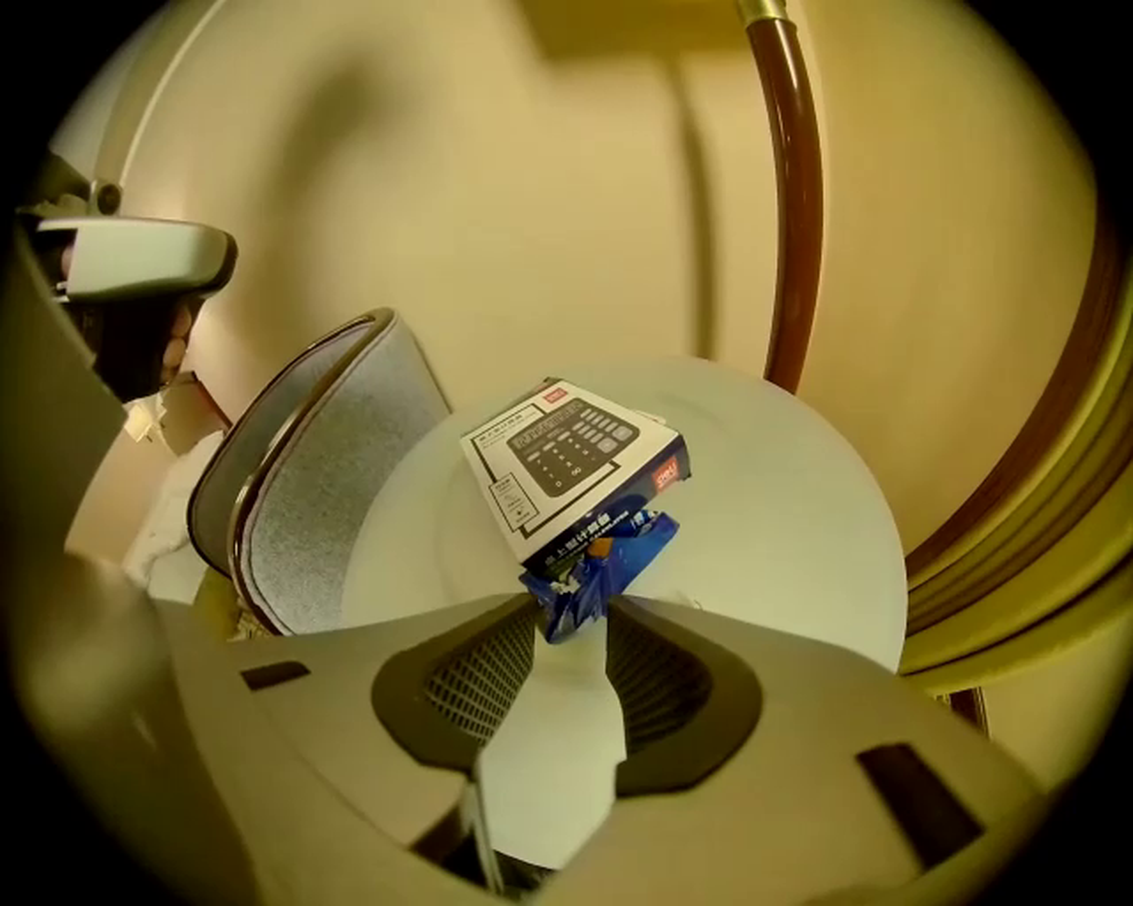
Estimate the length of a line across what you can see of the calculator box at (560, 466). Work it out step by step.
True size ≈ 12.4 cm
Endpoints: (492, 512), (641, 413)
Size in pixels = √((641 − 492)² + (512 − 413)²) = 179 px
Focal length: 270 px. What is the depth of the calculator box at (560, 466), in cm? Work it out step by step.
Distance from the camera = focal length × true size ÷ size in pixels = 270 × 12.4 ÷ 179 = 18.7 cm
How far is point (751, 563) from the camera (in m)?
0.149
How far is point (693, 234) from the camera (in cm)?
44.7
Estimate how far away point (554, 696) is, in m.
0.123
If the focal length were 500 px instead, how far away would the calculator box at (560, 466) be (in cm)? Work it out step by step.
Distance from the camera = focal length × true size ÷ size in pixels = 500 × 12.4 ÷ 179 = 34.6 cm
